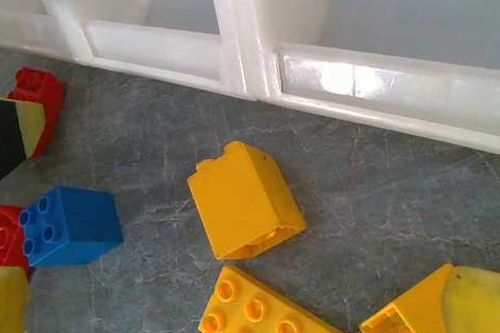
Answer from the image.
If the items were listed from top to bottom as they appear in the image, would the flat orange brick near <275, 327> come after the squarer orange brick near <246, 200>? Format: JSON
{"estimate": "yes"}
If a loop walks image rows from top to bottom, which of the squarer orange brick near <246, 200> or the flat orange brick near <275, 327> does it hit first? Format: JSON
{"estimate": "the squarer orange brick"}
